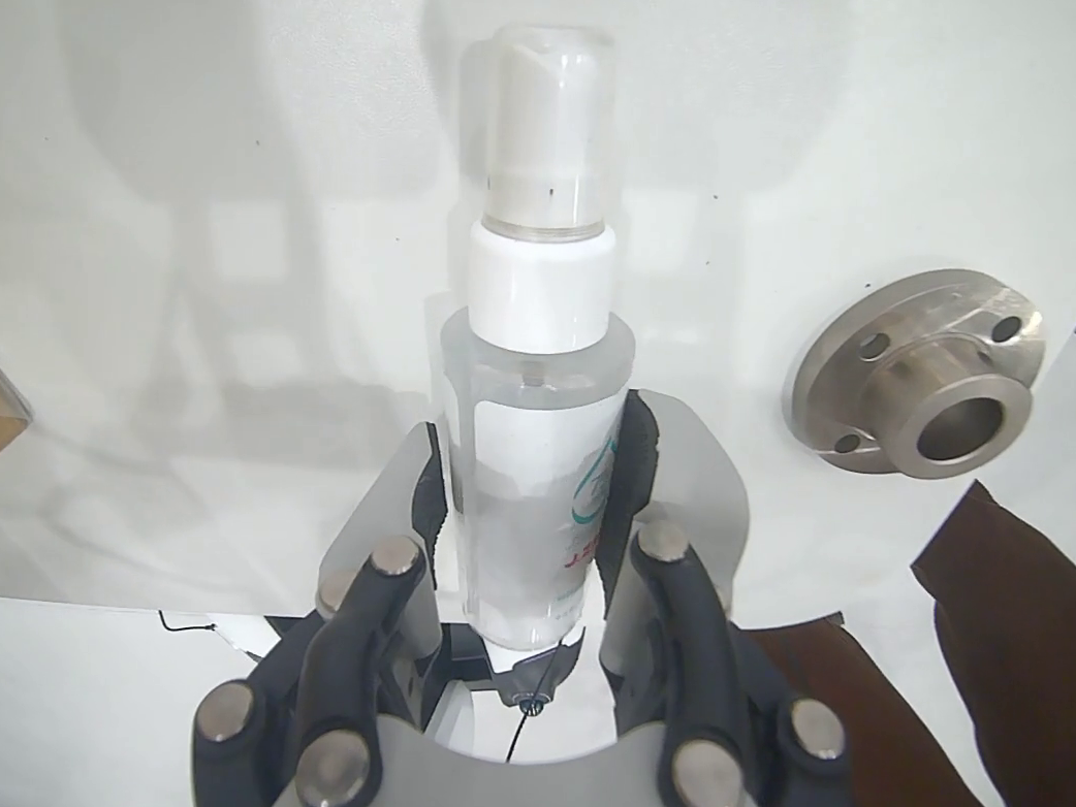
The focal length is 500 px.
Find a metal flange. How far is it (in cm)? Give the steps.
Location: (915, 384)
Edges: (907, 475), (928, 272)
Size in the image = sqrt((928 - 907)^2 + (475 - 272)^2) = 204 px
True size ≈ 4.6 cm
Depth = focal length * true size / size in the image = 500 * 4.6 / 204 = 11.3 cm
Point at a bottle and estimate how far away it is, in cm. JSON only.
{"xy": [538, 357], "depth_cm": 8.7}
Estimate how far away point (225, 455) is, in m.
0.15
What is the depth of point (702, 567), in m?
0.08
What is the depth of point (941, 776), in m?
0.36
